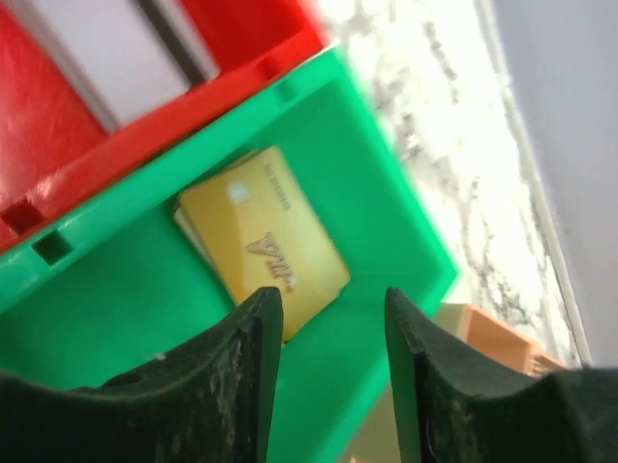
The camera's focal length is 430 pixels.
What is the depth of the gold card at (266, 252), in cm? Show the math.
Actual size ≈ 8.8 cm
Edges: (221, 174), (306, 322)
Size in pixels = √((306 − 221)² + (322 − 174)²) = 171 px
Distance = focal length × actual size / size in pixels = 430 × 8.8 / 171 = 22.1 cm
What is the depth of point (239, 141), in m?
0.147
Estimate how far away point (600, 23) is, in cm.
35.8
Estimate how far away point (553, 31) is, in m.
0.385
